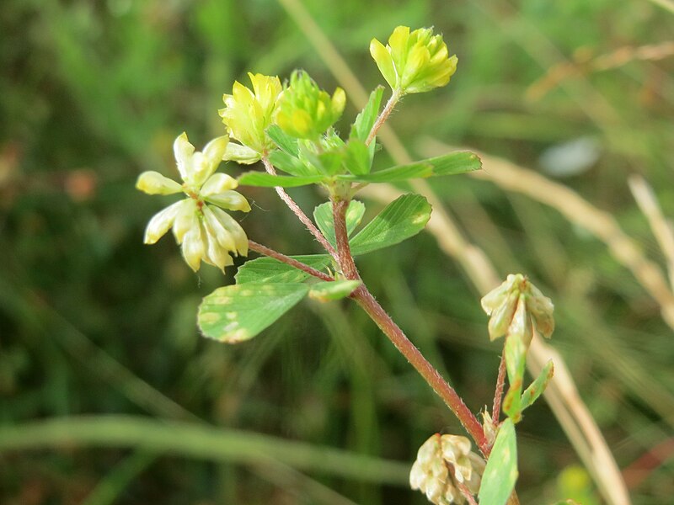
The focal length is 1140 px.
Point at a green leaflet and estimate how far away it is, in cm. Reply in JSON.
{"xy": [424, 169], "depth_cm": 7.2}
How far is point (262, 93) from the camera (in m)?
0.080
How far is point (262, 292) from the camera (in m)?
0.076
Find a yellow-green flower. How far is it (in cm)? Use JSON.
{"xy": [198, 205], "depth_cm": 7.6}
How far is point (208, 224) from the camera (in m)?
0.075
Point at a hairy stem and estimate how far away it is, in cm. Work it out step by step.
Location: (398, 333)
Edge pixels: (332, 202), (486, 454)
Size in the image = √((486 - 332)² + (454 - 202)²) = 295 px
True size ≈ 2.0 cm
Depth = focal length × true size / size in the image = 1140 × 2.0 / 295 = 7.7 cm
